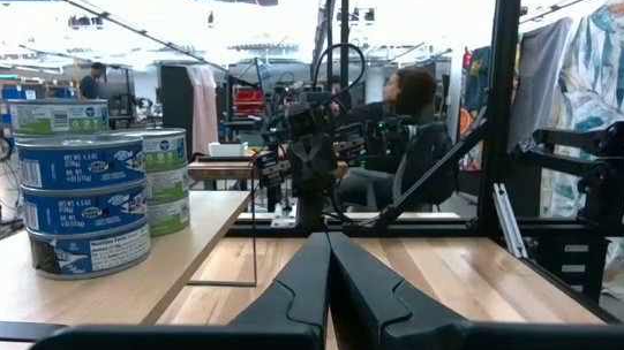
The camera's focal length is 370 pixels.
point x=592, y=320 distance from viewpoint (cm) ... 47.1
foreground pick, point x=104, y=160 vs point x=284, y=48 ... point x=104, y=160
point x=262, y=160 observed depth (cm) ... 63.0
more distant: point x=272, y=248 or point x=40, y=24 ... point x=40, y=24
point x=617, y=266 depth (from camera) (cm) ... 244.8
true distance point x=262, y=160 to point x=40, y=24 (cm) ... 549.3
